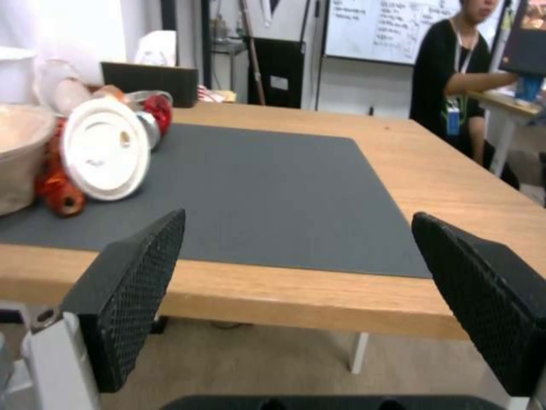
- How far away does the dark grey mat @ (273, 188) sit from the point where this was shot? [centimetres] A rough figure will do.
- Approx. 38 centimetres.
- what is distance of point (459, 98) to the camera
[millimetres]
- Approx. 1581 millimetres.
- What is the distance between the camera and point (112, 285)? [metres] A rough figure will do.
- Approx. 0.07 metres.
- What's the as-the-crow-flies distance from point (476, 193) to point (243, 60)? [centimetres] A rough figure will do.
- Approx. 213 centimetres.
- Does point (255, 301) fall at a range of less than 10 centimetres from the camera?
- No.
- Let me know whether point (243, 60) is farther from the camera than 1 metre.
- Yes.
